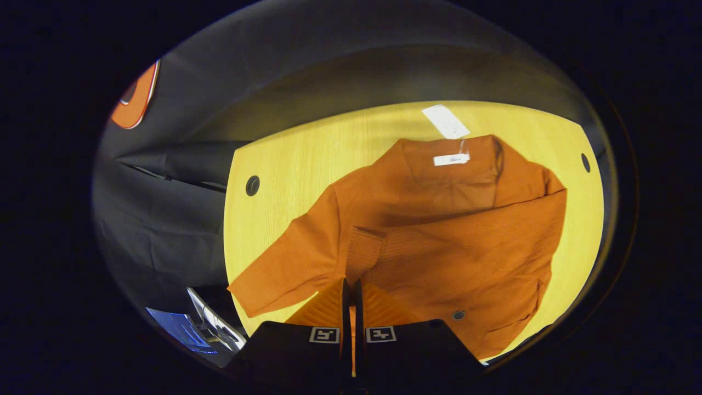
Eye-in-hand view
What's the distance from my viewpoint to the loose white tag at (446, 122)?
~25.4 centimeters
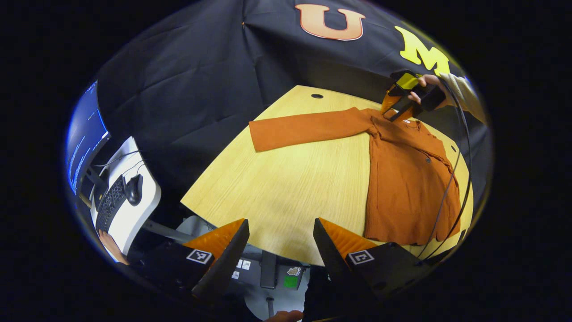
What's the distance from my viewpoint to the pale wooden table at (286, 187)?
~25.9 centimeters
